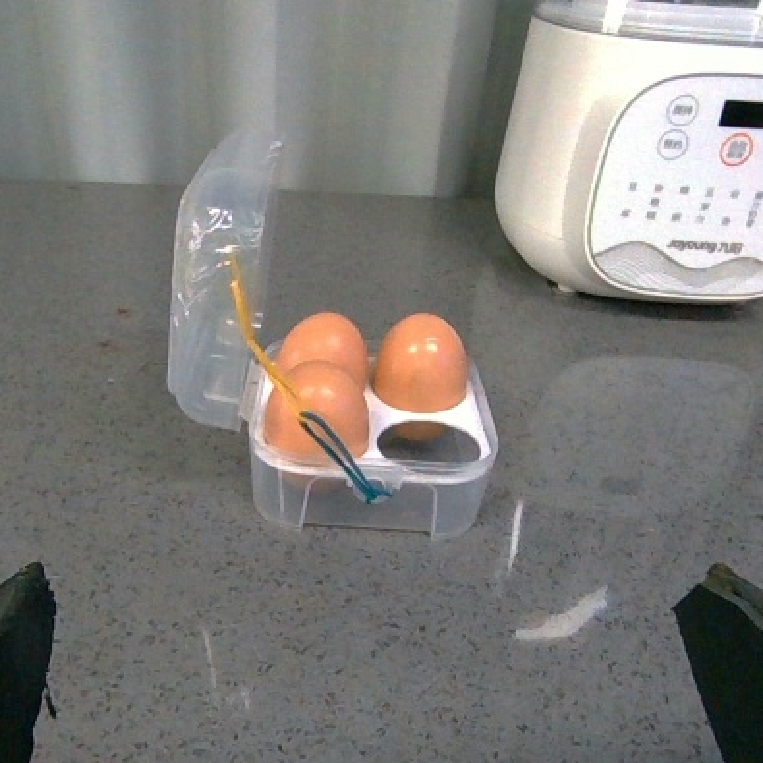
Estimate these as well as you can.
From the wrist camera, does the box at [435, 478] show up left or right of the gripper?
right
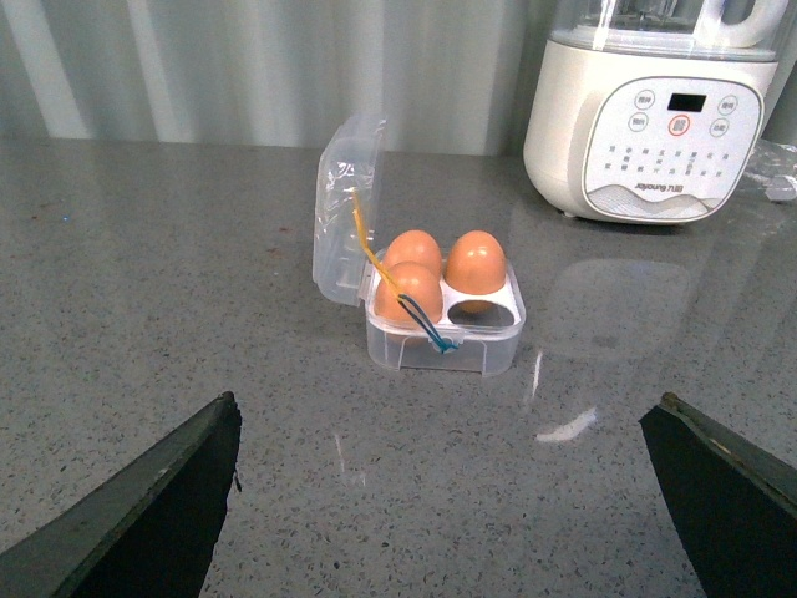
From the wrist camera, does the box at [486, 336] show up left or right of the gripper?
right
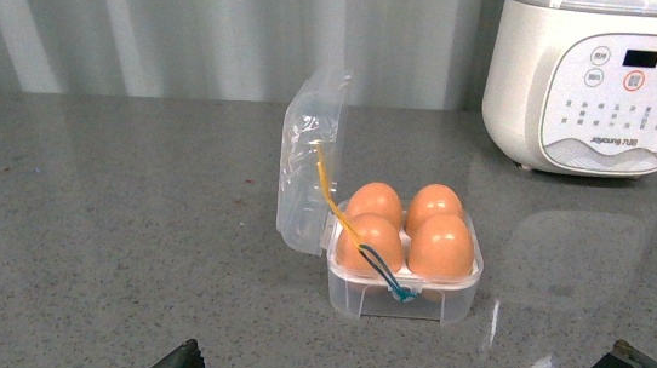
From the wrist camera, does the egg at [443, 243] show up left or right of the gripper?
right
